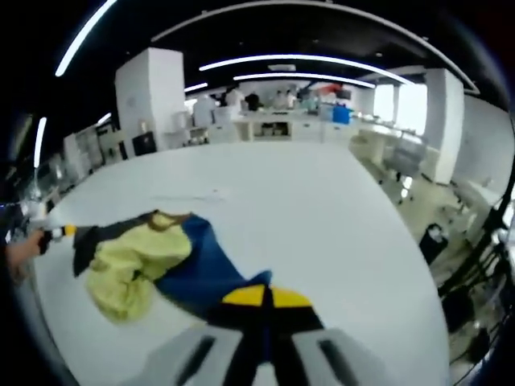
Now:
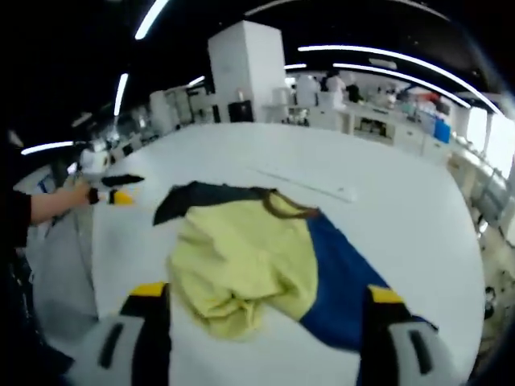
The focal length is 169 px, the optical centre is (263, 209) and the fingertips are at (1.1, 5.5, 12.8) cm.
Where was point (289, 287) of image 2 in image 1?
[166, 279]
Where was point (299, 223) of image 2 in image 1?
[176, 229]
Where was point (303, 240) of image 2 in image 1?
[178, 240]
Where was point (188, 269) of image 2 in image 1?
[98, 289]
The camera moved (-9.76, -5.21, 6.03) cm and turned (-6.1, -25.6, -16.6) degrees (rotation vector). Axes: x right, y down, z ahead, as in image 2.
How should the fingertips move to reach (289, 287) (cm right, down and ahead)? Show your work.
Match in image 1: (166, 279)
Lens distortion: large, but it mostly cancels out here
With the camera's turn undone = (166, 279) rotated by (6.1, 25.6, 16.6) degrees = (241, 235)
Disparity in y = 235 - 287 = -52 px
Pixels from centre = 235 - 209 = 26 px
Depth = (focal length * move down - pixels from centre * move ahead) / disparity = (169 * (-5.21) - 26 * 6.03) / (-52) = (-880.49 - 156.78) / (-52) = -1037.27 / (-52) = 19.9 cm
Right of the camera ~ 3.3 cm
Down from the camera ~ 10.0 cm
From the fingertips = (right, down, depth) - fingertips = (3.3, 10.0, 19.9) - (1.1, 5.5, 12.8) = (2.2, 4.5, 7.1) cm
Between the fingers? no
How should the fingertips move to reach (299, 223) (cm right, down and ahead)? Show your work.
Match in image 1: (176, 229)
Lens distortion: too large to triangulate
Depth ~ 30.8 cm
Right of the camera ~ 6.7 cm
Down from the camera ~ 2.8 cm
From the fingertips = (right, down, depth) - fingertips = (6.7, 2.8, 30.8) - (1.1, 5.5, 12.8) = (5.6, -2.7, 18.0) cm
Between the fingers? no
